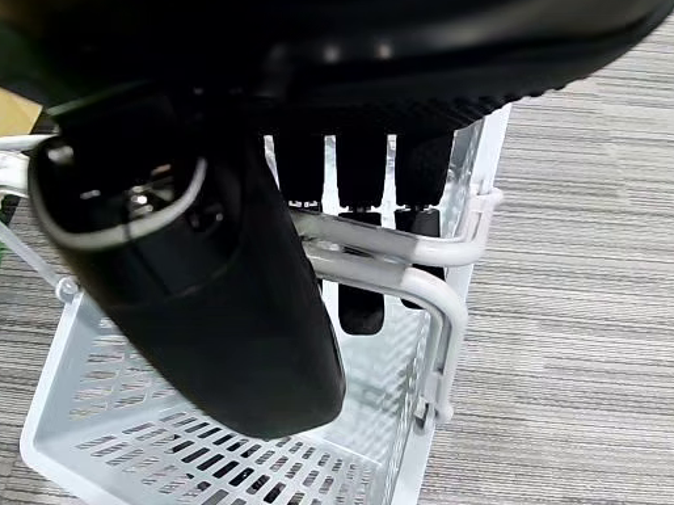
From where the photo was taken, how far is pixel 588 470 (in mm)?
562

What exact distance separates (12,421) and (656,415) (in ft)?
3.179

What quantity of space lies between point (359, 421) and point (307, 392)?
1.180 ft

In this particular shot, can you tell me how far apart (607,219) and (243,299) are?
88.6 cm

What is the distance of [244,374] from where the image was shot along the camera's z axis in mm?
76

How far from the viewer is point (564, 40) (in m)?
0.050

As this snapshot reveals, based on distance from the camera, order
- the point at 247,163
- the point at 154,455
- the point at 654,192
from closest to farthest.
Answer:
the point at 247,163, the point at 154,455, the point at 654,192

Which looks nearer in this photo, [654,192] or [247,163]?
[247,163]

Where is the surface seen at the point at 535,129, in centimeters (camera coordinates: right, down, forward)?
(43.7, -27.2, 88.2)

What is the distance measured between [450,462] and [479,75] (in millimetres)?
625

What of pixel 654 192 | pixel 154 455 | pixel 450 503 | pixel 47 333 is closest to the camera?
pixel 154 455

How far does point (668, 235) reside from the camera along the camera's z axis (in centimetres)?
75.0

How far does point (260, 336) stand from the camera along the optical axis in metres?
0.070

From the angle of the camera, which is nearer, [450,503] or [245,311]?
[245,311]

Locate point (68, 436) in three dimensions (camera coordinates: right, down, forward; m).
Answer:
(-0.189, 0.129, 0.274)

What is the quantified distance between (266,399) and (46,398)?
0.266 meters

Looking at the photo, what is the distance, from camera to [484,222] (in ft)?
0.444

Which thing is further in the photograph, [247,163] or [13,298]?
[13,298]

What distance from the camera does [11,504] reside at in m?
0.536

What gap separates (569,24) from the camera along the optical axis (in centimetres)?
4.9

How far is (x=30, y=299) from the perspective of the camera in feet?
2.211

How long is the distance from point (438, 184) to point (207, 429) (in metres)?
0.298

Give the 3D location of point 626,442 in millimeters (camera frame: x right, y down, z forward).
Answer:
(420, 277, 579)
